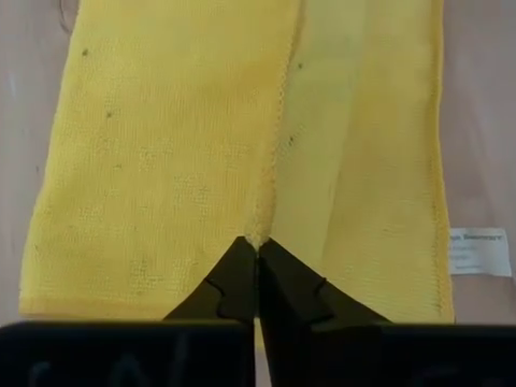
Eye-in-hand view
- Could you tell me the width of the small white tag? (Unit: meters)
- about 0.027 metres
